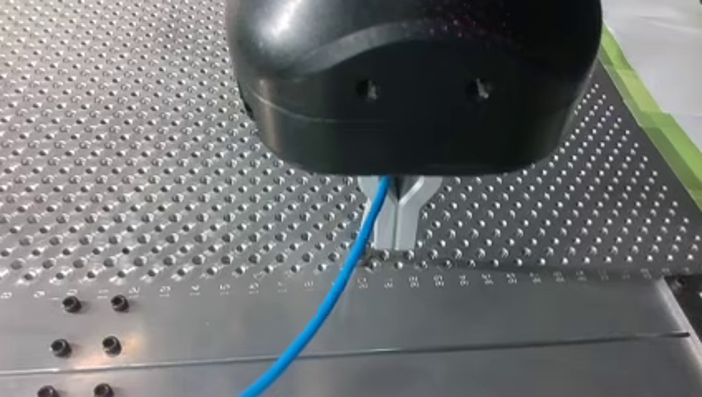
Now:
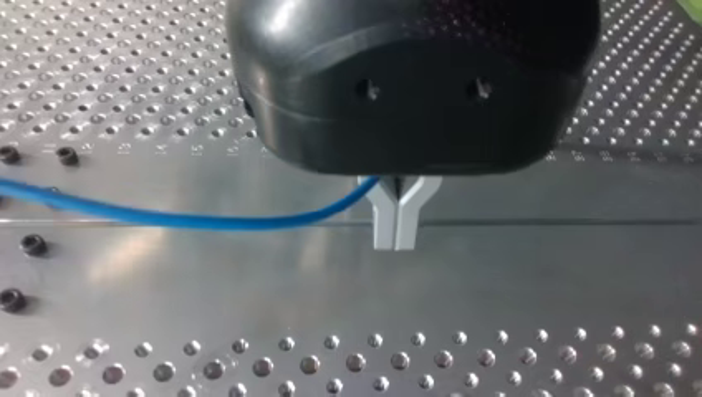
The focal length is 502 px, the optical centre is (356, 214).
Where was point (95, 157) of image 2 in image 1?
[141, 301]
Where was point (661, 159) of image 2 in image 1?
[604, 277]
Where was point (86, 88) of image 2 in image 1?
[127, 229]
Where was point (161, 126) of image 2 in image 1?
[193, 266]
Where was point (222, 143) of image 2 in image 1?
[245, 280]
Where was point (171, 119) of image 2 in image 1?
[201, 259]
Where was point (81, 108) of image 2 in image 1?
[125, 250]
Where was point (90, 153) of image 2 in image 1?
[137, 296]
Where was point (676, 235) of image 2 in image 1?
[612, 352]
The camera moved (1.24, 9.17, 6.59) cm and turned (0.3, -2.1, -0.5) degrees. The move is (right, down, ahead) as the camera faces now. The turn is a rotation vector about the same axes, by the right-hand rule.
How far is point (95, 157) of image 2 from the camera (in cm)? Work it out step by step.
Same point in image 1: (141, 301)
Lens distortion: small
Corrected for the turn = (141, 301) rotated by (-0.3, 2.1, 0.5) degrees = (162, 301)
Parallax in y = 301 − 157 = 144 px
Pixels from centre = 301 − 214 = 87 px
Depth = (focal length × move down − pixels from centre × move ahead) ÷ parallax = (502 × 9.17 − 87 × 6.59) ÷ 144 = (4603.34 − 573.33) ÷ 144 = 4030.01 ÷ 144 = 28.0 cm
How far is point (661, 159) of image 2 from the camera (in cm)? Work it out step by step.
Same point in image 1: (604, 277)
Lens distortion: small
Corrected for the turn = (604, 277) rotated by (-0.3, 2.1, 0.5) degrees = (627, 283)
Parallax in y = 283 − 159 = 124 px
Pixels from centre = 283 − 214 = 69 px
Depth = (focal length × move down − pixels from centre × move ahead) ÷ parallax = (502 × 9.17 − 69 × 6.59) ÷ 124 = (4603.34 − 454.71) ÷ 124 = 4148.63 ÷ 124 = 33.5 cm
